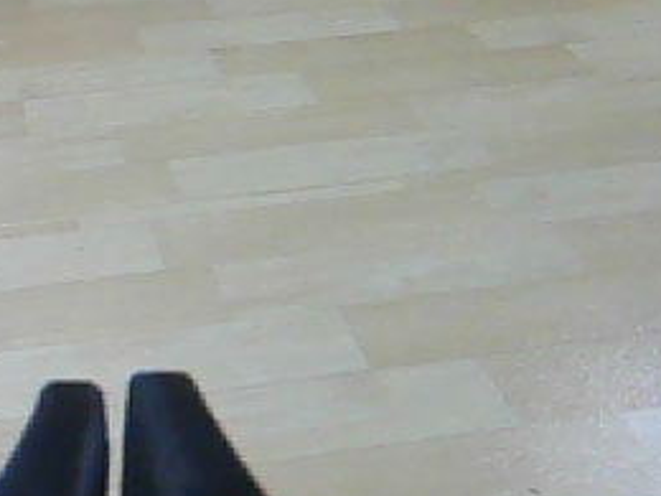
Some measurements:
Q1. Do you think pixel (x=542, y=301) or pixel (x=184, y=115) is closer to the camera?
A1. Should be pixel (x=542, y=301).

